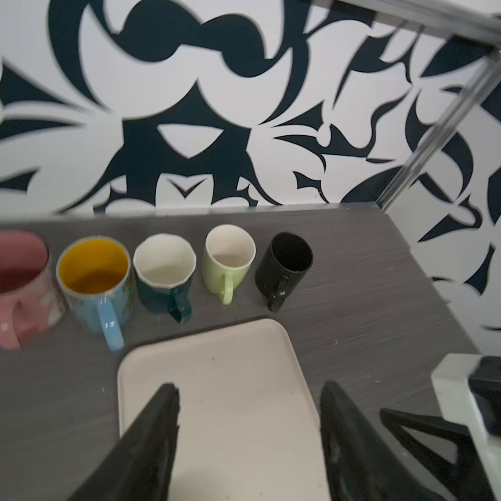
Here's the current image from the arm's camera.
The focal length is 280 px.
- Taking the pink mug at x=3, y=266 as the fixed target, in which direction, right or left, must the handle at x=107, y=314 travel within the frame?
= left
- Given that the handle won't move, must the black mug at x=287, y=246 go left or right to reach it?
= left
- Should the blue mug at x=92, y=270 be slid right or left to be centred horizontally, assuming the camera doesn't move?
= right
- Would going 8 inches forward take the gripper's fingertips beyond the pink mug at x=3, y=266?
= Nope
